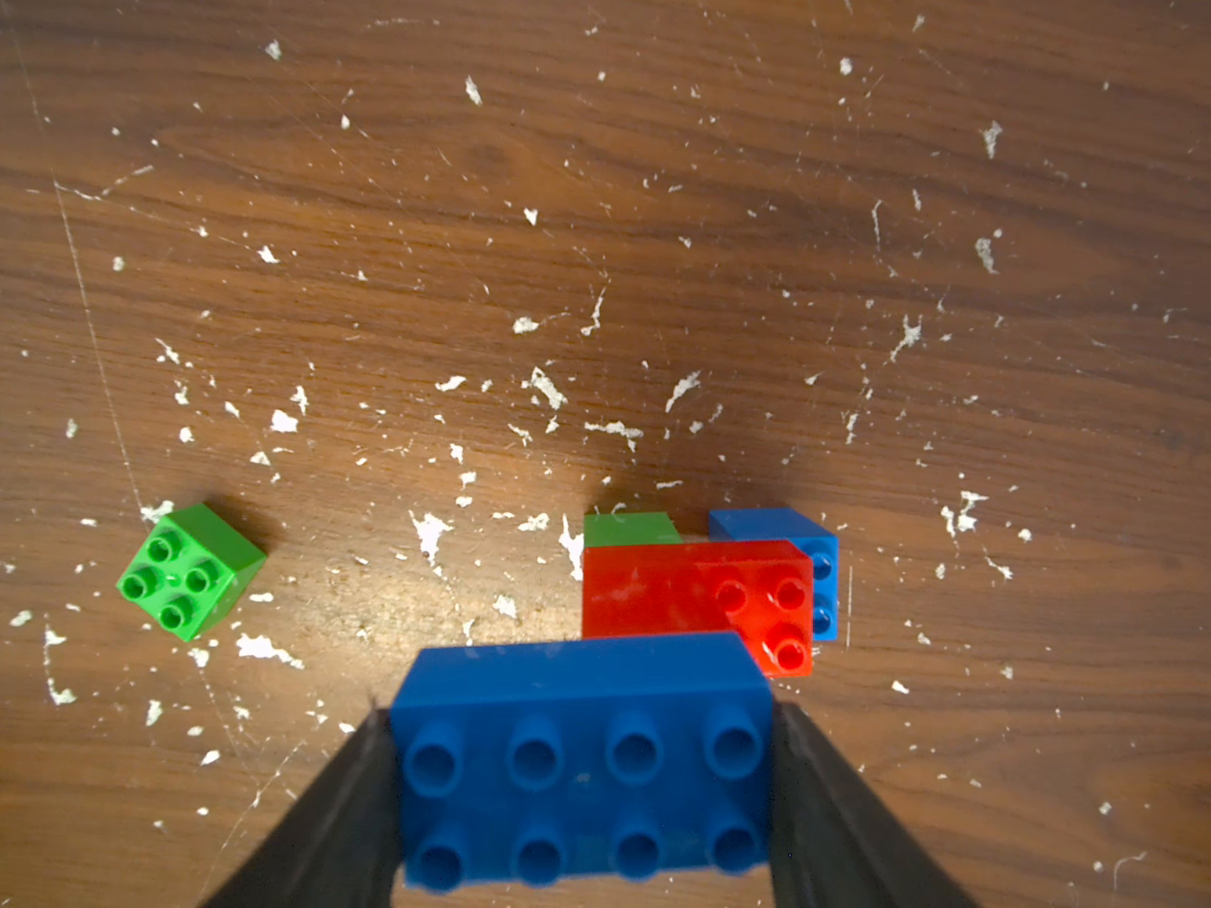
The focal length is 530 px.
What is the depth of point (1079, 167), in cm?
18.6
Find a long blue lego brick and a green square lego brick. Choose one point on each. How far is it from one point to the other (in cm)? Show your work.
Long blue lego brick: pixel (582, 756), depth ≈ 8.4 cm
Green square lego brick: pixel (196, 563), depth ≈ 18.5 cm
Offset across the image ≈ 13.3 cm
Depth offset = 18.5 - 8.4 = 10.1 cm
Distance = sqrt(offset across the image^2 + depth offset^2) = sqrt(13.3^2 + 10.1^2) = 16.7 cm
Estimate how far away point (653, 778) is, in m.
0.083
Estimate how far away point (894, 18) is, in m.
0.182
